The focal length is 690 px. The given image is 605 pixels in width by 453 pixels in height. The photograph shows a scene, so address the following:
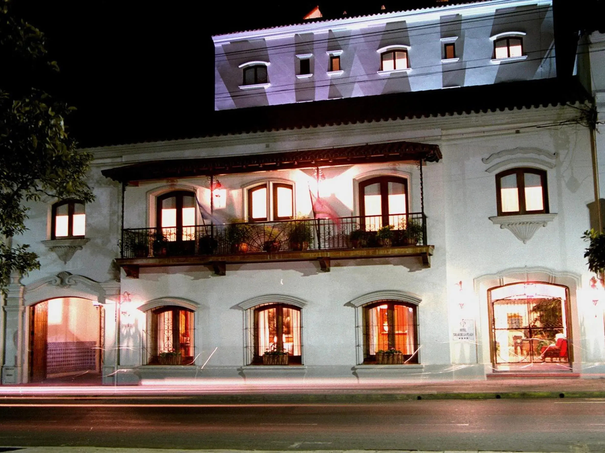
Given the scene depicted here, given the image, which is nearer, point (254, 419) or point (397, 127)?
point (254, 419)

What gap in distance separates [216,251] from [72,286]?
554 cm

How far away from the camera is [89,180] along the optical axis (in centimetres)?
2363

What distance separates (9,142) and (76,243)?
13.3 m

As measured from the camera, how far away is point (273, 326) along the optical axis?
2183 cm

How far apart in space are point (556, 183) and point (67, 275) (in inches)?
624

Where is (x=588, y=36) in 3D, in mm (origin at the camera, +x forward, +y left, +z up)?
(20276, -8339, 5543)

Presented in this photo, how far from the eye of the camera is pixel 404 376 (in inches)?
791

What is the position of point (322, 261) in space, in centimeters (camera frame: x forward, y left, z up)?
(2085, -59, -106)

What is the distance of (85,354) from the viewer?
27145mm

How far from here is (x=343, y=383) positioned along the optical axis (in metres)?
20.3

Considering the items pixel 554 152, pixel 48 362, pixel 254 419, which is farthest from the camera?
pixel 48 362

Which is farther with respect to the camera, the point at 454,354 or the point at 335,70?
the point at 335,70

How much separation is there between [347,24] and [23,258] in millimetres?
16560

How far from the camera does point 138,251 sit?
22.2 m

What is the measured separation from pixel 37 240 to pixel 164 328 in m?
5.51

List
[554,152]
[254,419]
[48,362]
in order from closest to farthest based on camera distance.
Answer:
[254,419], [554,152], [48,362]

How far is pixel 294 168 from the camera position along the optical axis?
21437 millimetres

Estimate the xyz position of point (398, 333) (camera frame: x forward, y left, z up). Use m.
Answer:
(20.81, -2.88, -3.20)

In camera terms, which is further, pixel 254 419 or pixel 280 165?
pixel 280 165

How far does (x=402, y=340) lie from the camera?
68.0 feet

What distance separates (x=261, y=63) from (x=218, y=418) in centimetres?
1744

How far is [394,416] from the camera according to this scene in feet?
45.5
